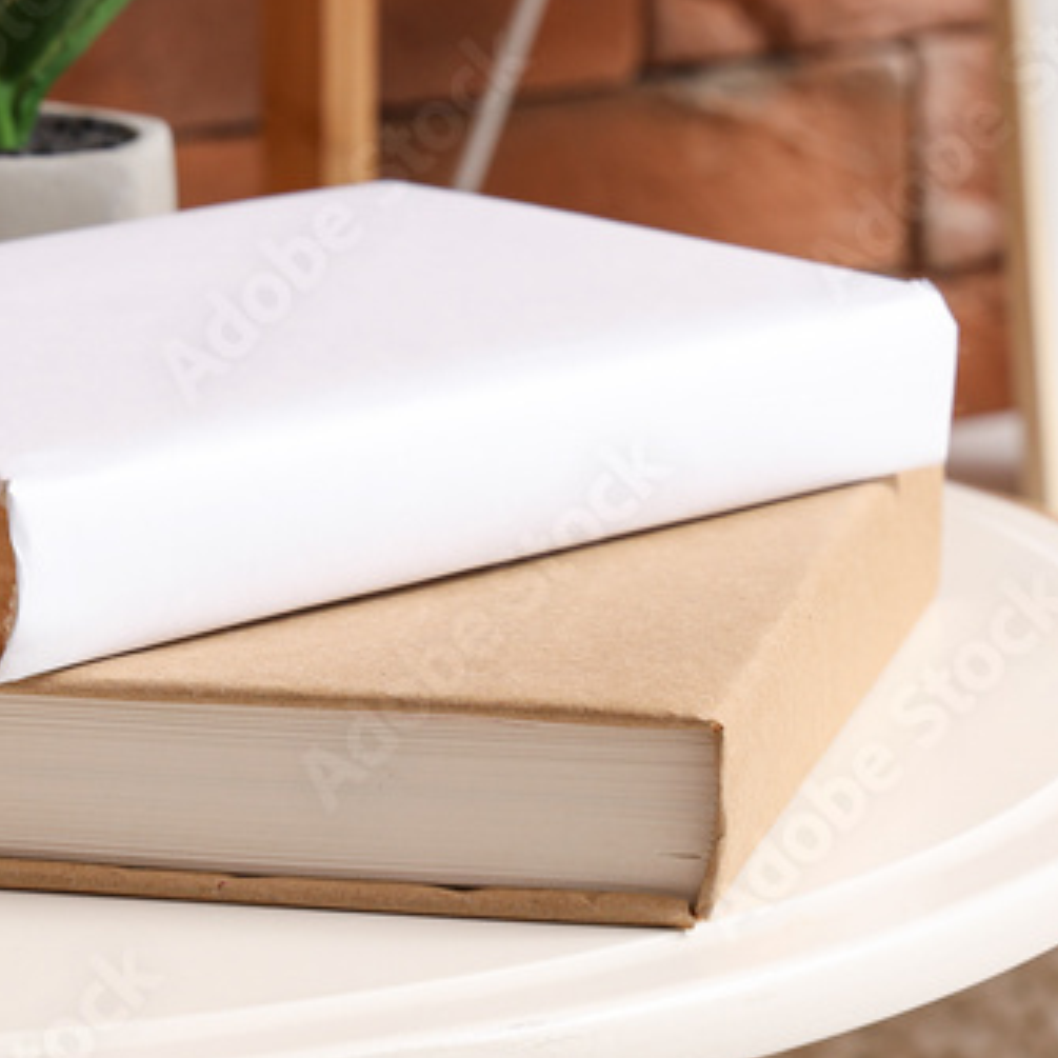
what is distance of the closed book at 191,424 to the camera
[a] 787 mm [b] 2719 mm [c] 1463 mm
[a] 787 mm
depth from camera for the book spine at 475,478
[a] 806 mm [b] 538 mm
[a] 806 mm
